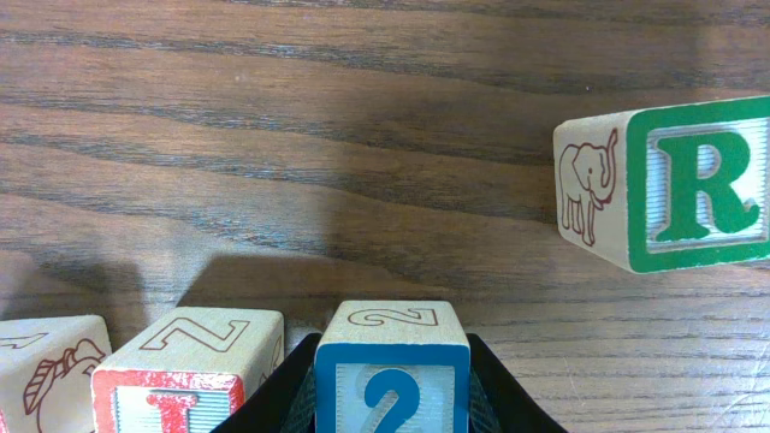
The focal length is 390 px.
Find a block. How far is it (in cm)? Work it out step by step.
Pixel: (394, 349)
Opposite edges: (315, 366), (469, 366)
Apparent span = 469 − 315 = 154 px
Actual span ≈ 3.0 cm
Depth = focal length × actual span / apparent span = 390 × 3.0 / 154 = 7.6 cm
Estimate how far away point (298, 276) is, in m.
0.102
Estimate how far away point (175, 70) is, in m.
0.093
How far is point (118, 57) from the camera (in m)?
0.093
